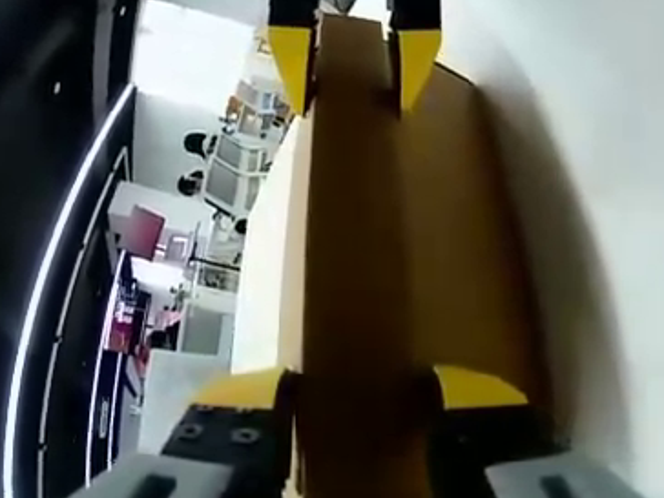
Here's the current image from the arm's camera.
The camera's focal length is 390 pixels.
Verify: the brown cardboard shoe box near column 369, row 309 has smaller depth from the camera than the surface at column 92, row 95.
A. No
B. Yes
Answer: B
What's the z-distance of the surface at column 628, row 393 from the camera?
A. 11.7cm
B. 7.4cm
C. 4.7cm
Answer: A
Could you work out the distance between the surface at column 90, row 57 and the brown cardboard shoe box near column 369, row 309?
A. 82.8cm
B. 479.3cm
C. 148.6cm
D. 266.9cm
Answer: B
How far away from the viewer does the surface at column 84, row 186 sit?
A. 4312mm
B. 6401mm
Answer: A
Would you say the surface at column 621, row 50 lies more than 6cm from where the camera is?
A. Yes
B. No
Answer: A
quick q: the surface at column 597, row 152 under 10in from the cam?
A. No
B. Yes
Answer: B
